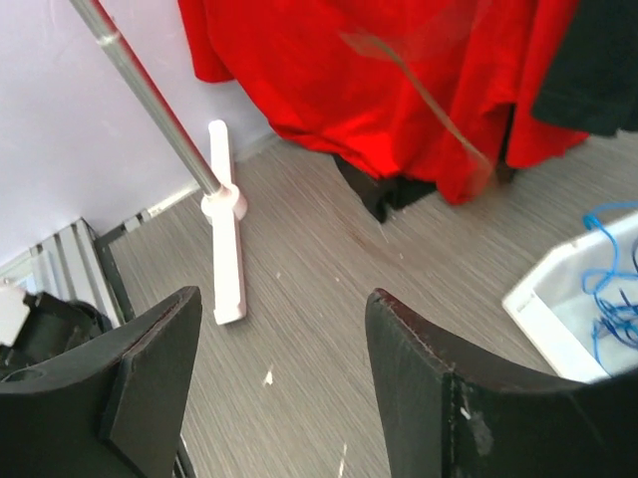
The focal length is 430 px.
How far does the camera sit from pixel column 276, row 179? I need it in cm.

60.0

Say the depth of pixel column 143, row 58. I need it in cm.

56.8

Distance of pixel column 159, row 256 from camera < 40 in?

yes

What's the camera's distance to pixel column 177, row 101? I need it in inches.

24.8

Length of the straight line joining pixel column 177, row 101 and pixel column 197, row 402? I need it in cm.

43.4

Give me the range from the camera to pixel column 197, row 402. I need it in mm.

418

